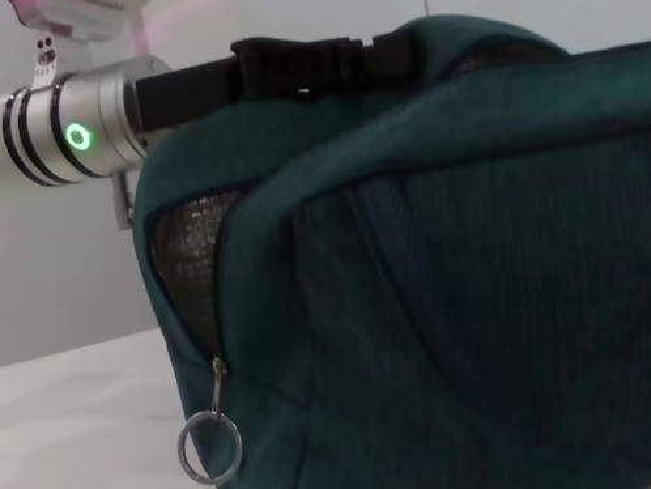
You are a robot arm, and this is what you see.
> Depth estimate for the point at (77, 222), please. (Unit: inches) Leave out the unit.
53.3
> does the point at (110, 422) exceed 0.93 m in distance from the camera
no
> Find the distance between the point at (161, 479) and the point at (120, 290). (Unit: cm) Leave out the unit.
97.9
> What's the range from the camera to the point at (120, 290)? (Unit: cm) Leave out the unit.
138.7
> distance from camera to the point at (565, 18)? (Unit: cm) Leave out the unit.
59.6
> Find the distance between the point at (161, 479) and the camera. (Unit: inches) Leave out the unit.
17.5
